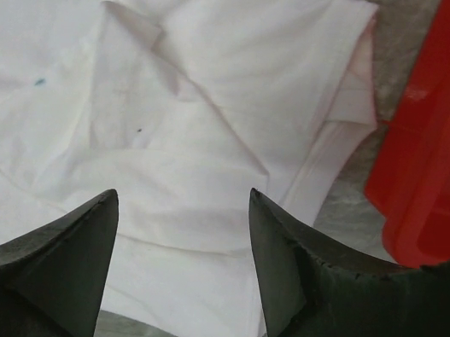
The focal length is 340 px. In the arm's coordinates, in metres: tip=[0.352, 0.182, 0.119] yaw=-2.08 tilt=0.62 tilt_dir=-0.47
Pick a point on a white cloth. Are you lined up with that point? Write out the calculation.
White cloth: at (182, 96)
Spot straight below the gripper: (192, 147)
Offset right in the picture ≈ -0.007 m
Offset up in the picture ≈ 0.037 m
Picture right, in the arm's axes = (cos(yaw), sin(yaw)) = (cos(-2.08), sin(-2.08)) = (-0.487, -0.873)
Picture up, in the arm's axes = (-sin(yaw), cos(yaw)) = (0.873, -0.487)
Move = offset right × picture right + offset up × picture up = -0.007 × (-0.487, -0.873) + 0.037 × (0.873, -0.487) = (0.036, -0.012) m
New position = tip + move = (0.352, 0.182) + (0.036, -0.012) = (0.388, 0.170) m
Length of the move = √(0.036² + (-0.012)²) = 0.038 m
Lined up (within 0.02 m)? 0.038 ≥ 0.02, so no
